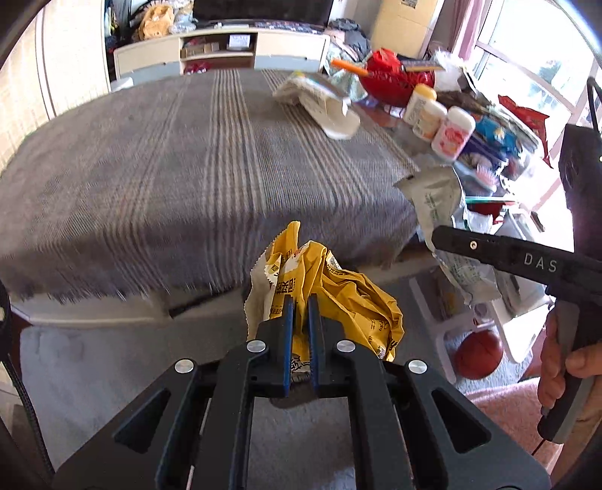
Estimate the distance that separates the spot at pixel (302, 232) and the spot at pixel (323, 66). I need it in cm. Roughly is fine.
162 cm
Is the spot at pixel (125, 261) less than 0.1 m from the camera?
no
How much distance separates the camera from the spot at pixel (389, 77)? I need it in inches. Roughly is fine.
16 in
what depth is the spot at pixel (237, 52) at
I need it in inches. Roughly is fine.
44 in
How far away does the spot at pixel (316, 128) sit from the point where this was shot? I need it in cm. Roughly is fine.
32 cm
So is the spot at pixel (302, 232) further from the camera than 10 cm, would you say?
yes
